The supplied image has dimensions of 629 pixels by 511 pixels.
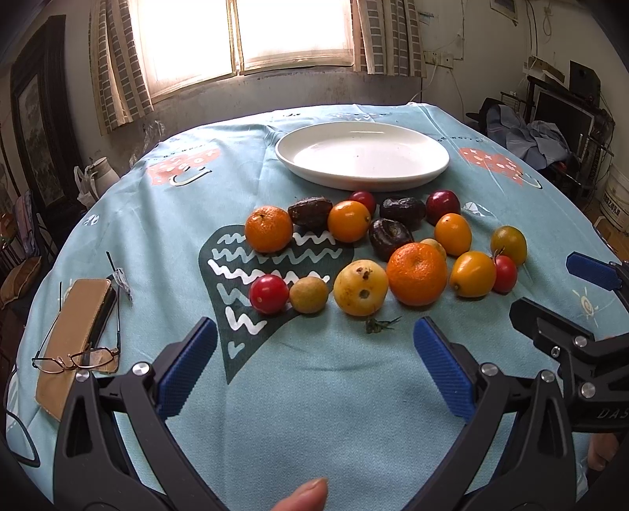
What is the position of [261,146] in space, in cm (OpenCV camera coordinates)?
(-9.8, -19.0, 40.8)

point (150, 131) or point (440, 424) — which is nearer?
point (440, 424)

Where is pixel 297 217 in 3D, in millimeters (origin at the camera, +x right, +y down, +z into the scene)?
(-16, -29, 219)

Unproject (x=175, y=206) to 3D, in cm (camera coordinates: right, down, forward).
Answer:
(-18.7, -5.8, 28.2)

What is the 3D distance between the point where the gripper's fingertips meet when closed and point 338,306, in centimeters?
3.3

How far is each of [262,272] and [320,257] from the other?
0.051 m

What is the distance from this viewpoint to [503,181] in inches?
10.87

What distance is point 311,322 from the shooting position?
163mm

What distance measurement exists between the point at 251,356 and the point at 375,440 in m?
0.095

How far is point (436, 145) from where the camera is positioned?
1.072 ft

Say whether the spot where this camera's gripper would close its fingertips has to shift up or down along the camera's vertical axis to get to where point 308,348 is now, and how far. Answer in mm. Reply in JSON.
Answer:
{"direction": "down", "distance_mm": 30}

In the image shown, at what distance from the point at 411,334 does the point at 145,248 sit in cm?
27.5

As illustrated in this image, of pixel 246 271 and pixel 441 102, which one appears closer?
pixel 246 271

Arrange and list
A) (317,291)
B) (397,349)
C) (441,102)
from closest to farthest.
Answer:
1. (397,349)
2. (317,291)
3. (441,102)

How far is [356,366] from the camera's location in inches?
5.37

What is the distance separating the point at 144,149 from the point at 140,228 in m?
1.023

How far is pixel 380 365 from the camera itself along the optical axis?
0.135 metres

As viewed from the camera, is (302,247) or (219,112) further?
(219,112)

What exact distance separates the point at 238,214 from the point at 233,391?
19.0 cm

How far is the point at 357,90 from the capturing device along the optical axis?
995 millimetres

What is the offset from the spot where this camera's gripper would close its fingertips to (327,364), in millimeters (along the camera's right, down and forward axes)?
(9, 37, 9)

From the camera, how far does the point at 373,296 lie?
0.150 metres

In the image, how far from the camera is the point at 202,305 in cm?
17.6

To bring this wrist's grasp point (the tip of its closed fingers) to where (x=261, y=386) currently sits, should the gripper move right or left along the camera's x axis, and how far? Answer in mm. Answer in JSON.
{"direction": "left", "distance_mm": 33}

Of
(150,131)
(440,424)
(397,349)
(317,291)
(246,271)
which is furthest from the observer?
(150,131)

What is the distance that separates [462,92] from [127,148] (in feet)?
6.264

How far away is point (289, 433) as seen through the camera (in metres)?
0.108
